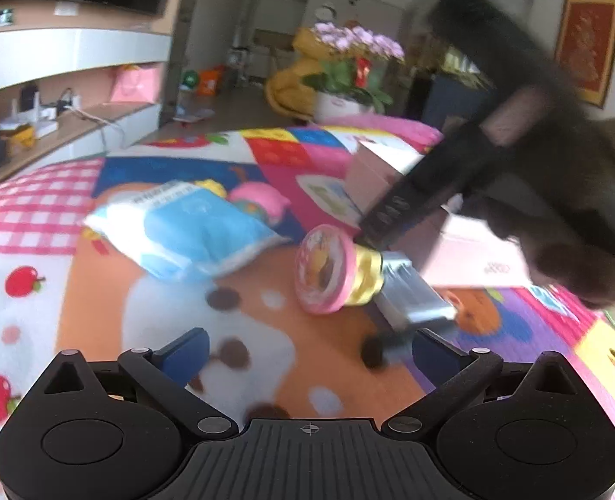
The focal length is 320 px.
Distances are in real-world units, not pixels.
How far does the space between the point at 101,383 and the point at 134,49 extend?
2014 mm

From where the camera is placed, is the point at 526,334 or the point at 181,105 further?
the point at 181,105

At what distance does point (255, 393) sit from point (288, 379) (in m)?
0.02

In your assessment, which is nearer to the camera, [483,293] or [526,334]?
[526,334]

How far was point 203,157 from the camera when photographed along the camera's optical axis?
38.8 centimetres

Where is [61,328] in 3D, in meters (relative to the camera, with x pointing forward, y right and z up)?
(0.139, -0.139, -0.044)

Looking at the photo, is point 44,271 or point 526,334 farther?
point 526,334

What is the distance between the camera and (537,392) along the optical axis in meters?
0.06

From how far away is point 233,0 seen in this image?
364.3 centimetres

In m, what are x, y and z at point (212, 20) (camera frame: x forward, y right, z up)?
(3.255, -1.221, 2.936)

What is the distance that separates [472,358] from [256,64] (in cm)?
576.9

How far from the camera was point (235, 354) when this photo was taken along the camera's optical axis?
16.5 centimetres

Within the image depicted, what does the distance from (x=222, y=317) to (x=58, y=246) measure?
142mm

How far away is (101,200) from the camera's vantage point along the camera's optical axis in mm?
252

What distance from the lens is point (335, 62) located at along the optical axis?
1.18 m

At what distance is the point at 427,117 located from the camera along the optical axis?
7.026ft

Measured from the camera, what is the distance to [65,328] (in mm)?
141

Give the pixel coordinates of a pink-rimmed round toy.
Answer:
(323,270)
